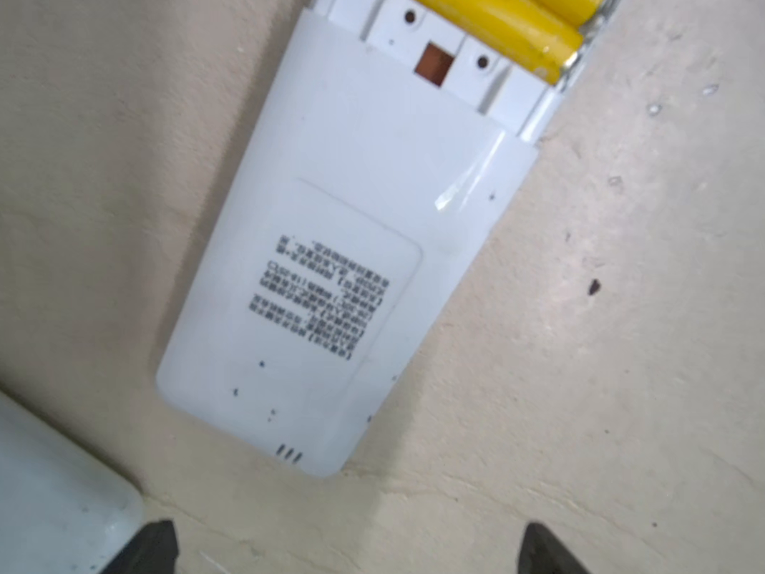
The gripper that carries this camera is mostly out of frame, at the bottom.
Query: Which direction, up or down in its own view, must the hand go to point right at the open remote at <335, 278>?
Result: up
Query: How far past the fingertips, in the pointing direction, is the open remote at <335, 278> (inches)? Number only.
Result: 1.2
